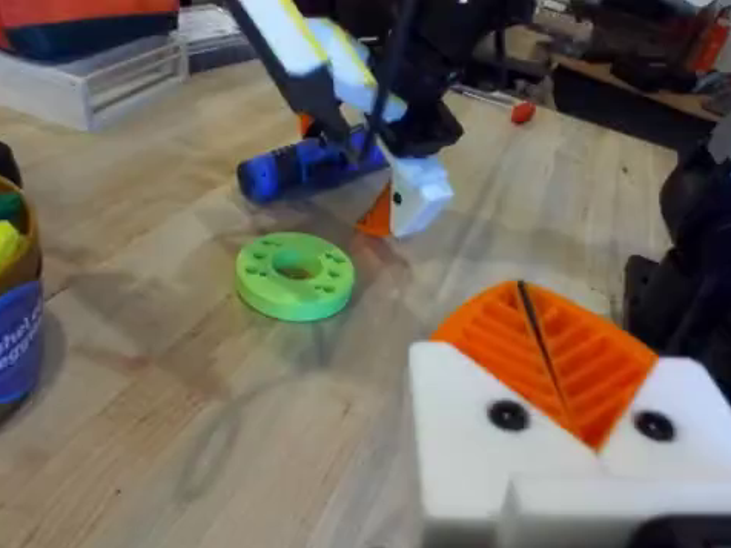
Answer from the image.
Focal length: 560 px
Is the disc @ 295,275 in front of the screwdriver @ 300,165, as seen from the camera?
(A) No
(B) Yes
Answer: B
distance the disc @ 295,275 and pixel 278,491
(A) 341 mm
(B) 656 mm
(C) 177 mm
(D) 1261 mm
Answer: C
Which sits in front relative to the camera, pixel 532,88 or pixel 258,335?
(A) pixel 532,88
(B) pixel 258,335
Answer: B
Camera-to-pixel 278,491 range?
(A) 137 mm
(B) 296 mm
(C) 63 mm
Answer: B
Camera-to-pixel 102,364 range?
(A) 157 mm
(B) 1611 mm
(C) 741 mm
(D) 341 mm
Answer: D
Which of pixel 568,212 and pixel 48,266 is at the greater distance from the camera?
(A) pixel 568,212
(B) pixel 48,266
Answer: A
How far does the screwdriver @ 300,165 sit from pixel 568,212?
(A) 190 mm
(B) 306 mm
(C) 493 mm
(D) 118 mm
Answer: B
